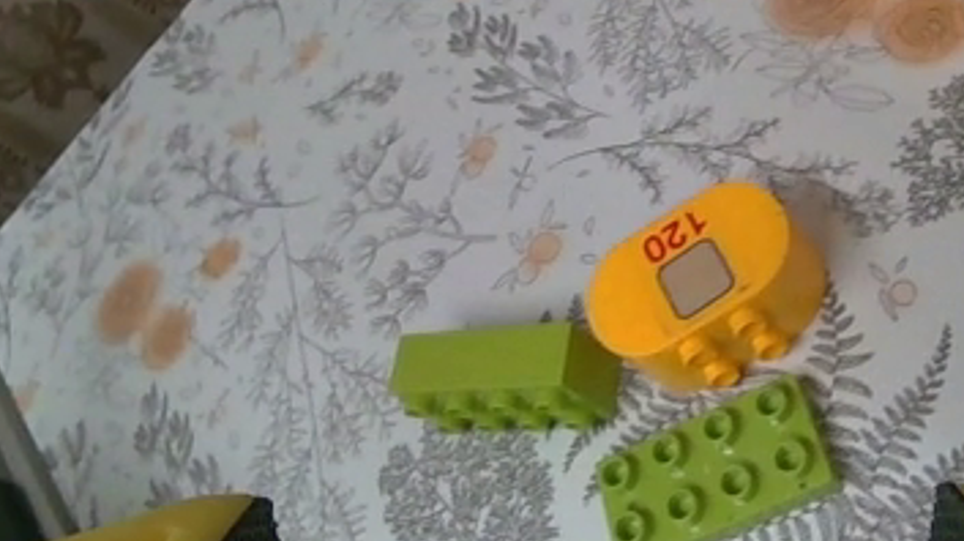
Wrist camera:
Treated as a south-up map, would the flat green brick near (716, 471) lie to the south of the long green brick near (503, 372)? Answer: no
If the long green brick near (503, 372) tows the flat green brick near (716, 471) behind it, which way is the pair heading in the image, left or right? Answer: left
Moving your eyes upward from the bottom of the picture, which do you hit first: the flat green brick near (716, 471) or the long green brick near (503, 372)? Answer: the flat green brick
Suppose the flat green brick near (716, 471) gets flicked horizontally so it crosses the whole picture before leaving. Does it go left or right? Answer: left
